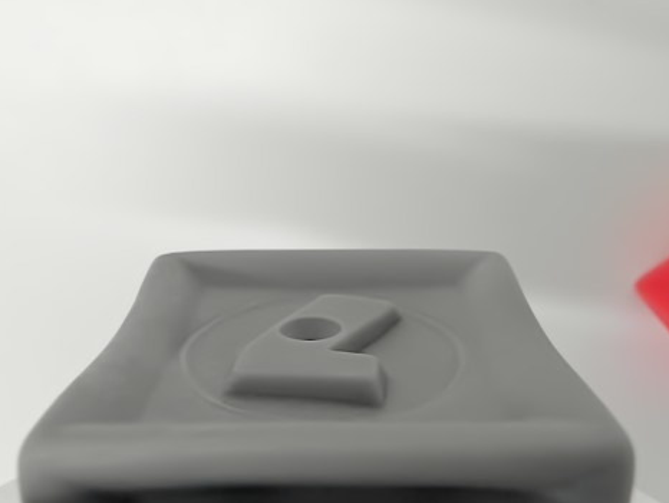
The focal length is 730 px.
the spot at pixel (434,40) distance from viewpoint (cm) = 23.5
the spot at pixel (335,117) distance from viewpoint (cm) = 24.3
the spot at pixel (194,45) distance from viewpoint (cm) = 23.7
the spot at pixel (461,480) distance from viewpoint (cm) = 7.2
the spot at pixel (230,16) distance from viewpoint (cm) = 23.4
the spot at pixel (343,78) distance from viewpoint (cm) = 23.9
